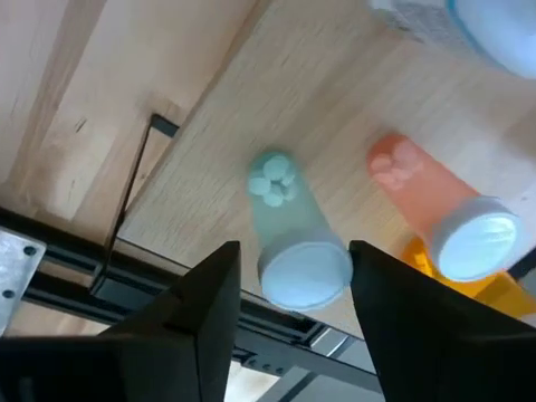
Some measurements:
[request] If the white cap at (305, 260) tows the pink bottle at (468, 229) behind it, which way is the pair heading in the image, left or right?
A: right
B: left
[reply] B
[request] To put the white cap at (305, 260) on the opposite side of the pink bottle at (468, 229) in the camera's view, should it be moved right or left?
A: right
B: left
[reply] A
